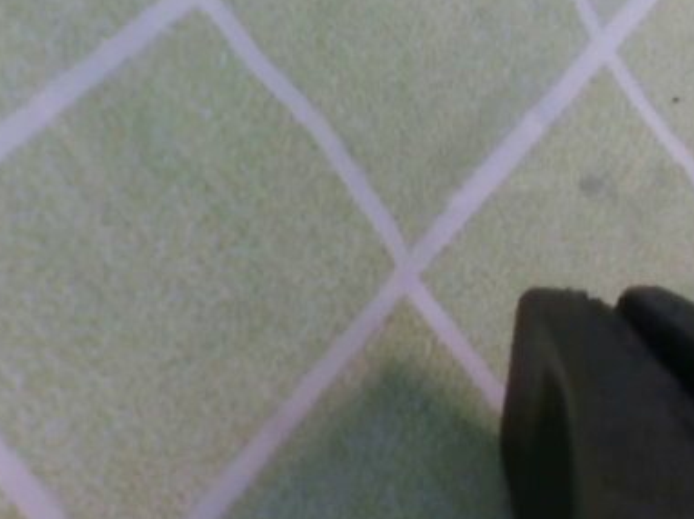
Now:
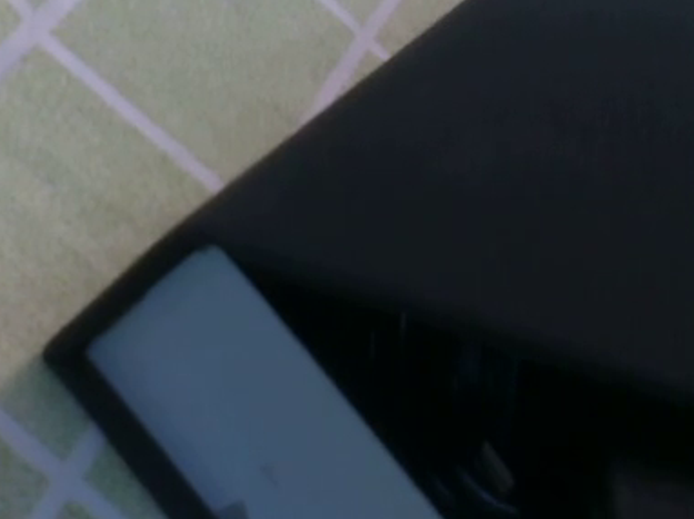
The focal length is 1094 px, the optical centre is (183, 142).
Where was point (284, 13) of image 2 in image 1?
[682, 244]
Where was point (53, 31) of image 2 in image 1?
[424, 275]
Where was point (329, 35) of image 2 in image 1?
out of view
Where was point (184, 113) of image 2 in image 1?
hidden
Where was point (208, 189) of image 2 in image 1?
hidden
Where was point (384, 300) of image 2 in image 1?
out of view
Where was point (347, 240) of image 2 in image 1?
out of view
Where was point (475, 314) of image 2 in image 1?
out of view
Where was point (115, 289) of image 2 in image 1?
out of view
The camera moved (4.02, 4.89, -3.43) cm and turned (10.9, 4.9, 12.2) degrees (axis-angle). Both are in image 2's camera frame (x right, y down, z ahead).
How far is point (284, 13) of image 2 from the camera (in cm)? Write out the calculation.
Same point in image 1: (682, 244)
Lens distortion: small
Without the rotation = (682, 244) rotated by (-10.9, -4.9, -12.2) degrees = (617, 352)
Shift in y = 352 − 13 = 339 px
Pixels from centre = 352 − 142 = 210 px
Depth = (focal length × move down − pixels from centre × move ahead) / shift = (1094 × 4.89 − 210 × (-3.43)) / 339 = (5349.66 − (-720.3)) / 339 = 6069.96 / 339 = 17.9 cm
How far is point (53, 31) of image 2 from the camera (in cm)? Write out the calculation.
Same point in image 1: (424, 275)
Lens distortion: small
Without the rotation = (424, 275) rotated by (-10.9, -4.9, -12.2) degrees = (380, 442)
Shift in y = 442 − 31 = 411 px
Pixels from centre = 442 − 142 = 300 px
Depth = (focal length × move down − pixels from centre × move ahead) / shift = (1094 × 4.89 − 300 × (-3.43)) / 411 = (5349.66 − (-1029)) / 411 = 6378.66 / 411 = 15.5 cm
